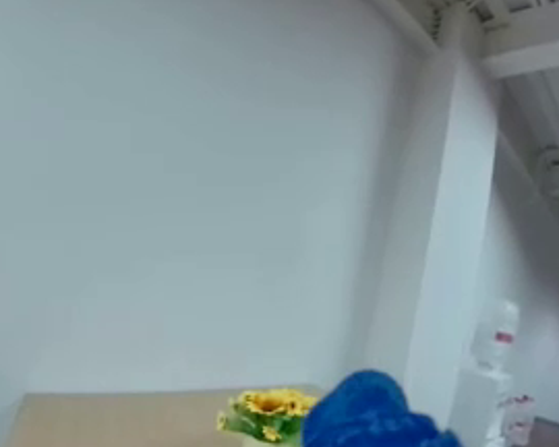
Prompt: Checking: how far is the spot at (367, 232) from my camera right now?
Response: Roughly 129 centimetres.

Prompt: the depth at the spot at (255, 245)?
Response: It's about 107 centimetres away.

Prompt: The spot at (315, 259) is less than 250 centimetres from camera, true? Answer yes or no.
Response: Yes

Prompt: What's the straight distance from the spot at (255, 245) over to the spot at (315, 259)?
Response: roughly 24 centimetres

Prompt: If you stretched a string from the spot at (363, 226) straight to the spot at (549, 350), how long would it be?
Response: They're about 308 centimetres apart.

